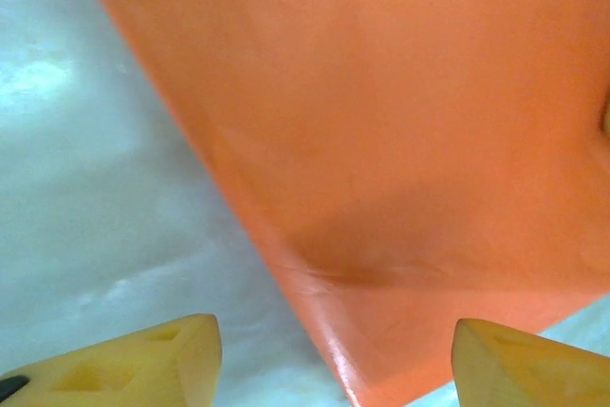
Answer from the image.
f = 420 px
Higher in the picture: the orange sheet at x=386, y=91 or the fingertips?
In the picture, the orange sheet at x=386, y=91 appears higher than the fingertips.
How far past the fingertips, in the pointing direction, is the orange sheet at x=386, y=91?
1.8 in or so.
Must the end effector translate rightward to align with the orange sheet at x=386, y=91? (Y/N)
Y
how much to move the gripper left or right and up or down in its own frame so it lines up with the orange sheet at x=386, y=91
The gripper should go 0.5 in right and 1.7 in up.
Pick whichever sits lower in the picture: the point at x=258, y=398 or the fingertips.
In the picture, the point at x=258, y=398 appears lower than the fingertips.
